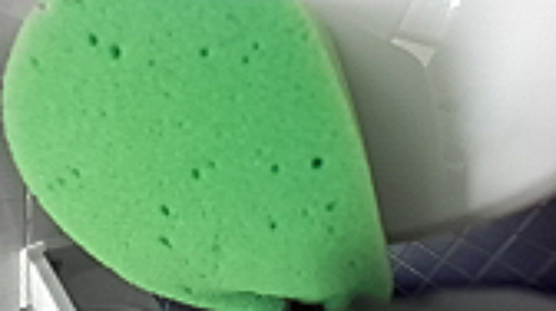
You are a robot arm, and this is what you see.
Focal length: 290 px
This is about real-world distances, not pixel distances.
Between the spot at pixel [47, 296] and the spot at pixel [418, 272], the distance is 33.6in.
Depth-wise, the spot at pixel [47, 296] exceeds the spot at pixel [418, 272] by 9.0in.
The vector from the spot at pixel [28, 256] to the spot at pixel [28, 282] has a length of 2.7in.
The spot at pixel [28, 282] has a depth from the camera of 28.1in.
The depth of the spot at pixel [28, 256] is 29.4in.
